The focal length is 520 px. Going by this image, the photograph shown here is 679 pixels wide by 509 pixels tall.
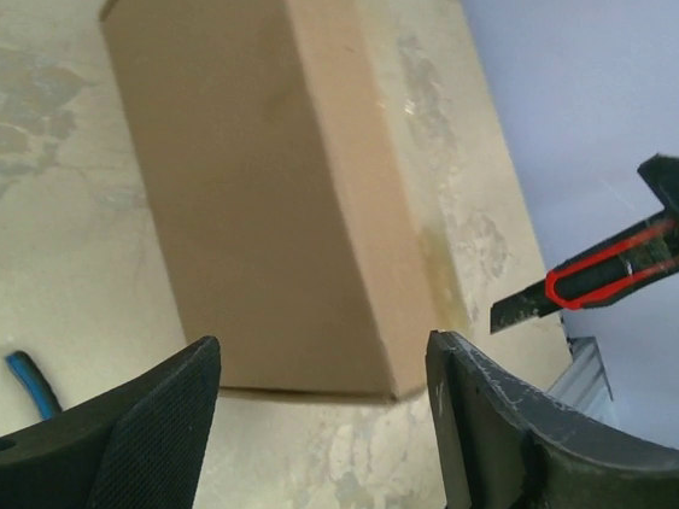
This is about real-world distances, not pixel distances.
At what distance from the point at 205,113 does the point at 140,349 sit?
6.15 inches

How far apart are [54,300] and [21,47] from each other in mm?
154

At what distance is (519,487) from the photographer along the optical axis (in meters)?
0.08

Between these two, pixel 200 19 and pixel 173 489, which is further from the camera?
pixel 200 19

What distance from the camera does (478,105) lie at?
0.63 metres

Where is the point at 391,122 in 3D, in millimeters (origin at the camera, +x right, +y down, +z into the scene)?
(24, -62, 242)

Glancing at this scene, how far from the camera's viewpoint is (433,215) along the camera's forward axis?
0.821ft

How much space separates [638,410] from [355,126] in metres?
0.69

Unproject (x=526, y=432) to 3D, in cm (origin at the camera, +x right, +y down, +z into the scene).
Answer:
(2.9, 2.7, 7.8)

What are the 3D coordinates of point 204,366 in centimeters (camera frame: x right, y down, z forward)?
(-3.3, 2.7, 12.9)

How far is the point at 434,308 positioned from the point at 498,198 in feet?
1.40

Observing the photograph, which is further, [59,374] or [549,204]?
[549,204]

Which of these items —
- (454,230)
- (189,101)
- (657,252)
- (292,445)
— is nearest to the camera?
(657,252)

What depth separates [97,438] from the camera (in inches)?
2.99

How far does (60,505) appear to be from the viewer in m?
0.06

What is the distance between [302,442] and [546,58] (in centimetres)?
54.7

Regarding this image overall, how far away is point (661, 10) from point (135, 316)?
1.986ft

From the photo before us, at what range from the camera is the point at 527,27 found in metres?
0.65

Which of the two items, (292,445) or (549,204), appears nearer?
(292,445)

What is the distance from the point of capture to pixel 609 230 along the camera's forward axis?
65.7cm

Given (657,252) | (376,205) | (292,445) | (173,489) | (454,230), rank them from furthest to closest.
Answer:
1. (454,230)
2. (292,445)
3. (657,252)
4. (376,205)
5. (173,489)

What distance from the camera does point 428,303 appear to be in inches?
9.40

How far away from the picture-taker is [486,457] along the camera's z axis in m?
0.09
